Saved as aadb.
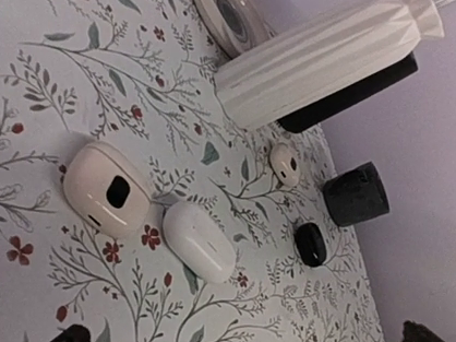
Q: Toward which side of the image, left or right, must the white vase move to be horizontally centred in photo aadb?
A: left
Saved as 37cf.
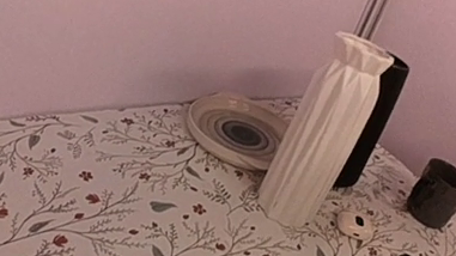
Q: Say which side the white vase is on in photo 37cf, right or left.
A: right
